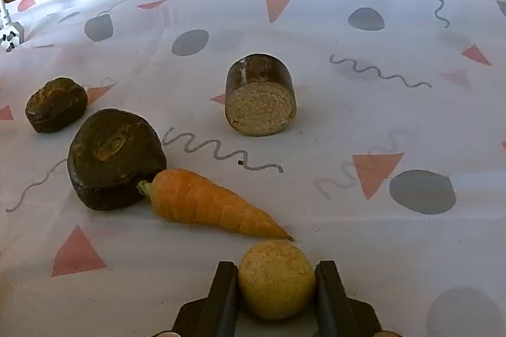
1. Keeping the small tan ball-shaped fruit at (x=275, y=273) where it is, which way must the carrot at (x=180, y=194) be moved to reach it, right or left?
right
2. Is the small tan ball-shaped fruit at (x=275, y=273) narrow enough for the jaws at an opening of 4.3 cm? True or false?
true
3. Considering only the image's vertical axis, to reach the carrot at (x=180, y=194), which way does the small tan ball-shaped fruit at (x=275, y=273) need to move?
up
